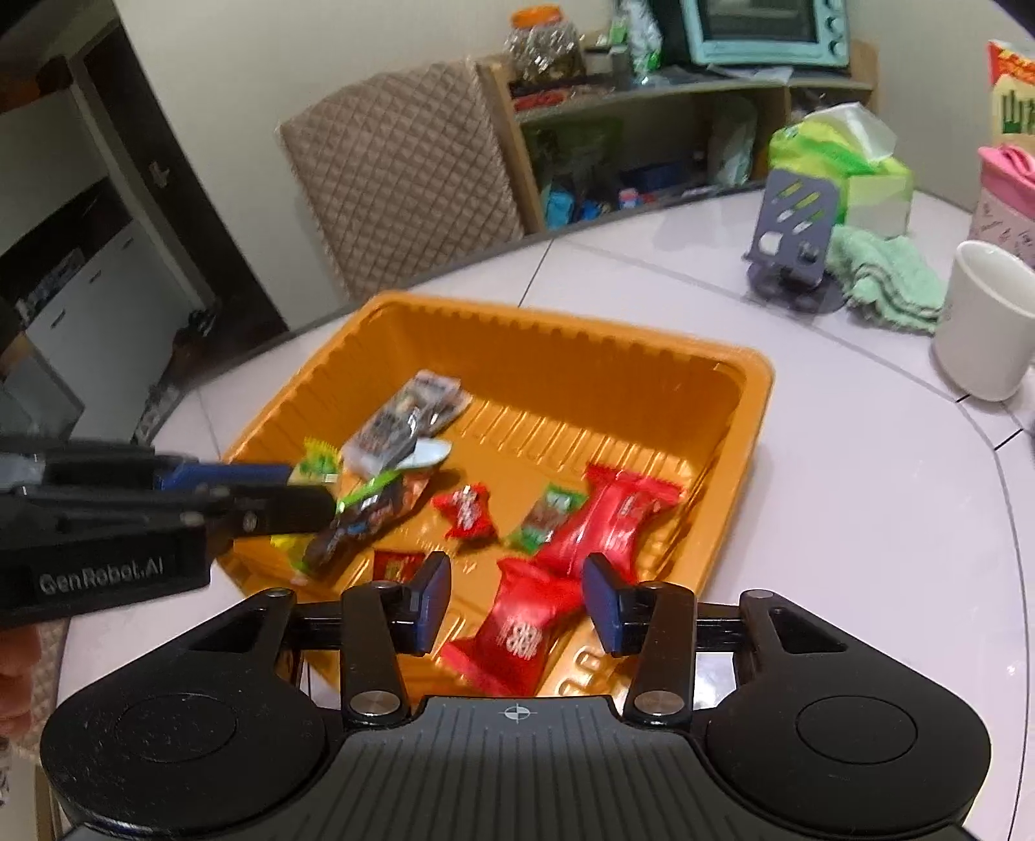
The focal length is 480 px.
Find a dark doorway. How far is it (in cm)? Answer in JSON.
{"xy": [246, 319], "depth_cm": 234.7}
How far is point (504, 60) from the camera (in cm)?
80.2
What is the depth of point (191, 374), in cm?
211.4
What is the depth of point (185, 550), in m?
0.097
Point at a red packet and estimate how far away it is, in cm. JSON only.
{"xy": [465, 506], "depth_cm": 25.3}
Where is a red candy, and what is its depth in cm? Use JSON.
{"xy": [504, 658], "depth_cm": 19.5}
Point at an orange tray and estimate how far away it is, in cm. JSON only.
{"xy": [566, 393], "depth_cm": 27.8}
